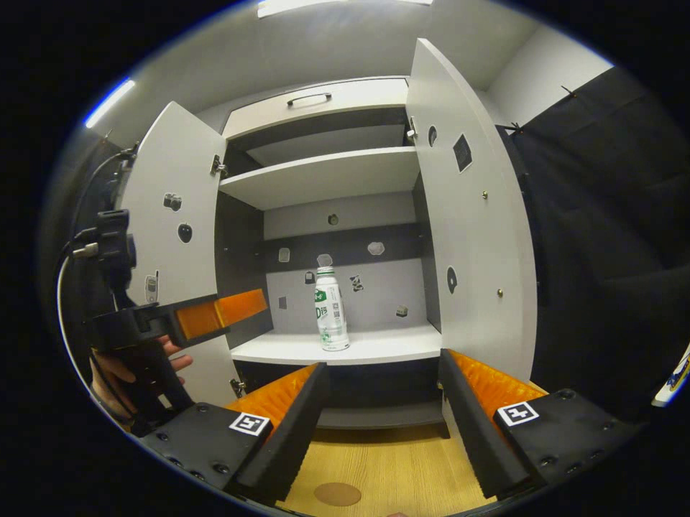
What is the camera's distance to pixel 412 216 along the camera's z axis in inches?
27.91

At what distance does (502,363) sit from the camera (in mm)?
137

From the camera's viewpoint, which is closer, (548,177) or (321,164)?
(321,164)

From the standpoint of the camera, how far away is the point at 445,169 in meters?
0.258

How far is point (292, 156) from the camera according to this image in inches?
26.76

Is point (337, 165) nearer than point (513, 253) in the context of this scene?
No

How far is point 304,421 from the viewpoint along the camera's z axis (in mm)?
85

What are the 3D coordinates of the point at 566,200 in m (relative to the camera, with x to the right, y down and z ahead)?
(0.940, -0.303, 0.617)

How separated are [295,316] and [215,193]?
514 mm

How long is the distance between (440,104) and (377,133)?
16.07 inches

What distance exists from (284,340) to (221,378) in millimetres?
236

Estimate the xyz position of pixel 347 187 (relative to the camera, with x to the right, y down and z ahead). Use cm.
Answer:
(0.3, -22.6, 62.3)

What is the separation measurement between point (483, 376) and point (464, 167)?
8.32 inches

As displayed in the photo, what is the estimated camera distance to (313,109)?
0.433 meters

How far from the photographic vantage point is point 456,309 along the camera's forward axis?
0.271 metres

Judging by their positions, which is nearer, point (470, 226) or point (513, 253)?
point (513, 253)

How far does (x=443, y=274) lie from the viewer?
33.4cm
